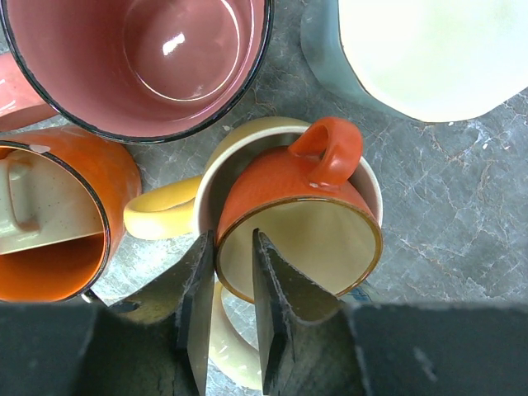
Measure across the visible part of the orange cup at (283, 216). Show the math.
True span ≈ 5.4 cm
Edges: (218, 230), (363, 200)
Span in the image = √((363 − 218)² + (230 − 200)²) = 148 px
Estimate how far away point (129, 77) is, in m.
0.212
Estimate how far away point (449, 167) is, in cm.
25.1
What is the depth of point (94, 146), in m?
0.196
